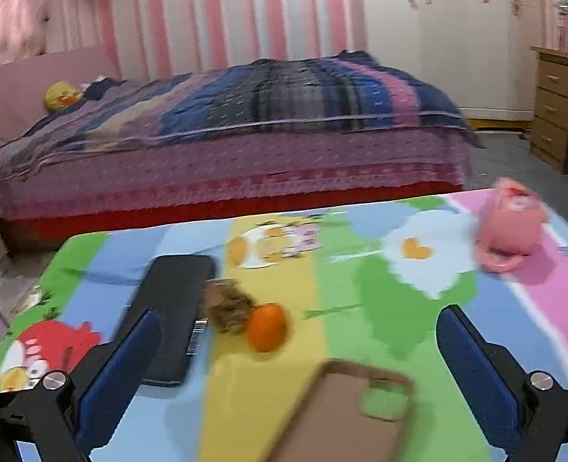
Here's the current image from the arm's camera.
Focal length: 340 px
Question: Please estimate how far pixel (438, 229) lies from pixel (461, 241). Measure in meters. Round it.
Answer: Pixel (438, 229) and pixel (461, 241) are 0.03 meters apart.

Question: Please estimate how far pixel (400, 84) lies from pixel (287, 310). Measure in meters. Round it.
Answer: Pixel (400, 84) and pixel (287, 310) are 0.98 meters apart.

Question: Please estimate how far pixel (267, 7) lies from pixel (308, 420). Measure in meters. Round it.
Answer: Pixel (267, 7) and pixel (308, 420) are 2.97 meters apart.

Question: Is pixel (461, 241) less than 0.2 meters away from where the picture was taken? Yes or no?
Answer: No.

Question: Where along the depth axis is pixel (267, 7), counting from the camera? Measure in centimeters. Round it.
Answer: The camera is separated from pixel (267, 7) by 240 centimeters.

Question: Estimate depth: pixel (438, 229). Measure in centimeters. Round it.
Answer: Measured from the camera, pixel (438, 229) is 37 centimeters away.

